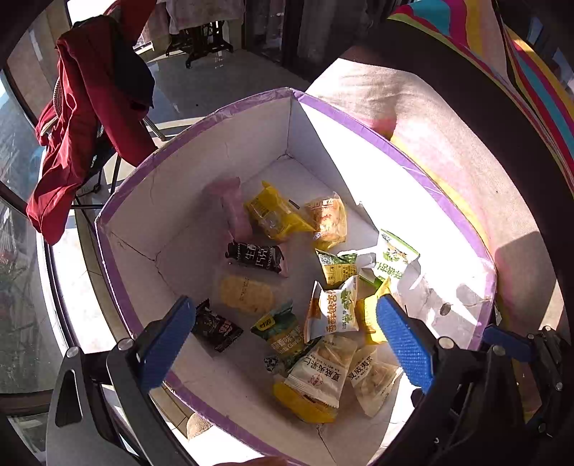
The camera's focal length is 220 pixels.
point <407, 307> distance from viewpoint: 23.8 cm
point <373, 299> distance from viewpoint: 20.5 cm
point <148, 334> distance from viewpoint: 6.8 cm
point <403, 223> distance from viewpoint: 23.2 cm
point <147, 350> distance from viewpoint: 6.0 cm
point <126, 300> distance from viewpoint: 12.3 cm
